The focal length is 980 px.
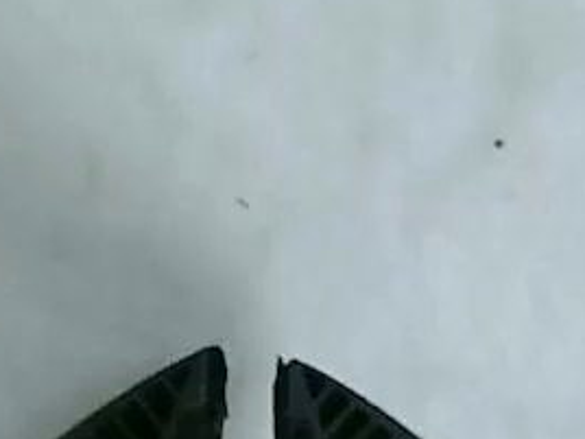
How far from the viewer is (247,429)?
0.439 ft

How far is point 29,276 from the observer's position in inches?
5.02

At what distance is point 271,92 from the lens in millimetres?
129

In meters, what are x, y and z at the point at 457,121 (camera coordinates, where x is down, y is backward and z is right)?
(-0.013, -0.133, 0.022)

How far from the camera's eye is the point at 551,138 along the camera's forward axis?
0.136 m

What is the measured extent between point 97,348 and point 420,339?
0.044m

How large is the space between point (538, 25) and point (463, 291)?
0.037 meters

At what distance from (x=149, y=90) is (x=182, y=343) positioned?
33mm

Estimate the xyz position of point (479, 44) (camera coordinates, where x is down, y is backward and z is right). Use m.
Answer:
(-0.023, -0.133, 0.025)

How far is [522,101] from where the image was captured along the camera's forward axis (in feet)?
0.441

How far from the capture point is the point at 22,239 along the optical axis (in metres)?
0.127

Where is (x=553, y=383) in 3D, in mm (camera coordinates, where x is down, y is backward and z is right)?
(24, -140, 38)

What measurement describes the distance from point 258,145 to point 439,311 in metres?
0.034

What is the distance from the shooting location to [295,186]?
5.16 inches

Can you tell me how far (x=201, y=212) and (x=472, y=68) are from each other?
0.041 m

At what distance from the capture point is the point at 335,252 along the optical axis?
0.133m

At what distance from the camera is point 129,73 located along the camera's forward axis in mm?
127

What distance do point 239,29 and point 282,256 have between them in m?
0.030
